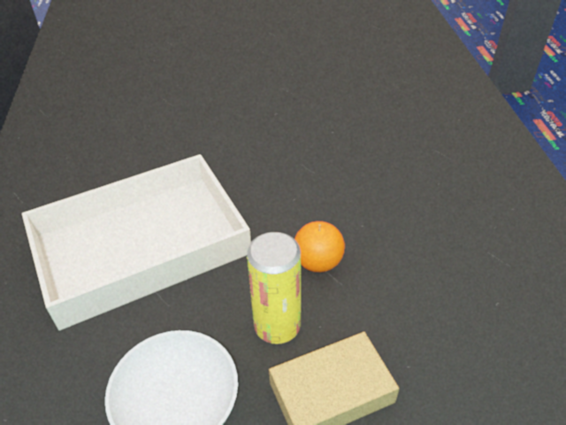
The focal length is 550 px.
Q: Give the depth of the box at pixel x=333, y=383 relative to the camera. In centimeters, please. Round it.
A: 55
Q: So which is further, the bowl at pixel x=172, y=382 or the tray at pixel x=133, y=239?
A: tray
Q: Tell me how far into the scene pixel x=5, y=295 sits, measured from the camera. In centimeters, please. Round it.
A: 67
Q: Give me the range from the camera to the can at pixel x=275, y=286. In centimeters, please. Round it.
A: 54
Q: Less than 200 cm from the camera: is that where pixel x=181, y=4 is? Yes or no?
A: yes
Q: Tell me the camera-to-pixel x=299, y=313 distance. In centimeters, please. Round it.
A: 60
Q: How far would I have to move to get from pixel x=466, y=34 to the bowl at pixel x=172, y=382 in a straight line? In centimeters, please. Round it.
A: 230
